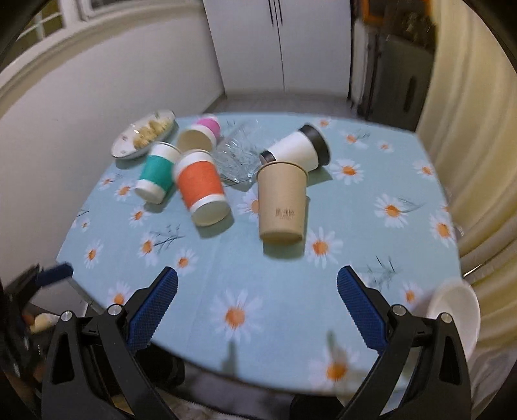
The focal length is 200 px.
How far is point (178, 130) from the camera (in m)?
0.462
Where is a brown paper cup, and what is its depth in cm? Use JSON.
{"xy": [282, 181], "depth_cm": 23.0}
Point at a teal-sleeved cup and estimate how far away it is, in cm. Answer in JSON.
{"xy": [155, 183], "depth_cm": 28.9}
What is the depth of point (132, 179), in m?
0.380
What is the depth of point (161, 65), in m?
0.762
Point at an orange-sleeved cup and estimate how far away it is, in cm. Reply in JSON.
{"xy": [196, 177], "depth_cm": 25.3}
